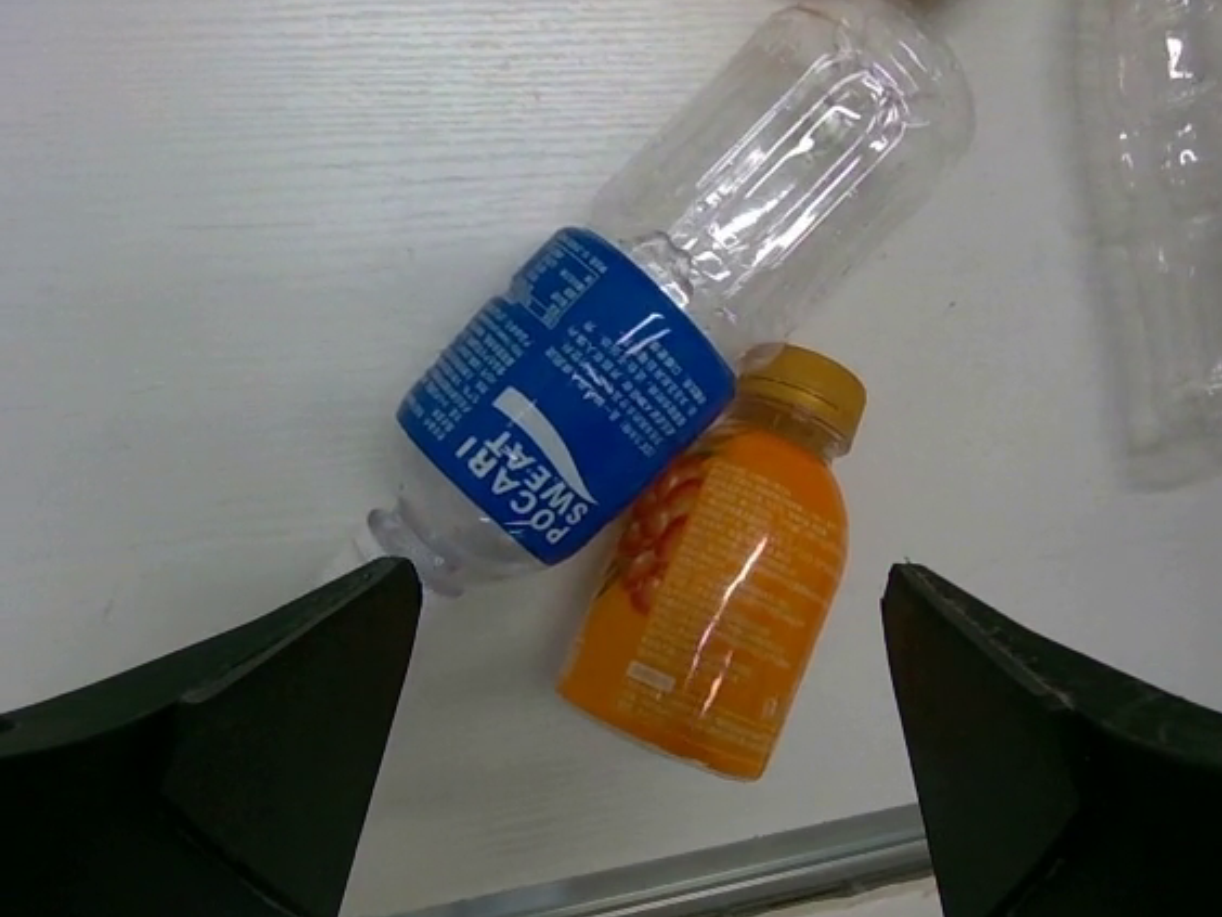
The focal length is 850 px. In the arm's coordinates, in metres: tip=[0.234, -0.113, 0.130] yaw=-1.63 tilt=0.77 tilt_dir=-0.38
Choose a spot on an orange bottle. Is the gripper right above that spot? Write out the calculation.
Orange bottle: pixel (709, 608)
Going straight down, the gripper lands at: (584, 514)
Error right in the picture: about 0.030 m
Error up in the picture: about -0.024 m
Picture right, in the arm's axes = (cos(yaw), sin(yaw)) = (cos(-1.63), sin(-1.63)) = (-0.059, -0.998)
Picture up, in the arm's axes = (-sin(yaw), cos(yaw)) = (0.998, -0.059)
Move = error right * picture right + error up * picture up = 0.030 * (-0.059, -0.998) + (-0.024) * (0.998, -0.059) = (-0.026, -0.029) m
New position = tip + move = (0.234, -0.113) + (-0.026, -0.029) = (0.208, -0.142) m
Length of the move = sqrt((-0.026)^2 + (-0.029)^2) = 0.039 m
Lined up (within 0.02 m)? 0.039 >= 0.02, so no
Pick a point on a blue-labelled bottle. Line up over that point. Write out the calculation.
Blue-labelled bottle: pixel (590, 373)
Going straight down, the gripper lands at: (584, 514)
Error right in the picture: about 0.001 m
Error up in the picture: about 0.034 m
Picture right, in the arm's axes = (cos(yaw), sin(yaw)) = (cos(-1.63), sin(-1.63)) = (-0.059, -0.998)
Picture up, in the arm's axes = (-sin(yaw), cos(yaw)) = (0.998, -0.059)
Move = error right * picture right + error up * picture up = 0.001 * (-0.059, -0.998) + 0.034 * (0.998, -0.059) = (0.034, -0.003) m
New position = tip + move = (0.234, -0.113) + (0.034, -0.003) = (0.268, -0.116) m
Length of the move = sqrt(0.034^2 + (-0.003)^2) = 0.034 m
Already lined up (within 0.02 m)? 0.034 >= 0.02, so no
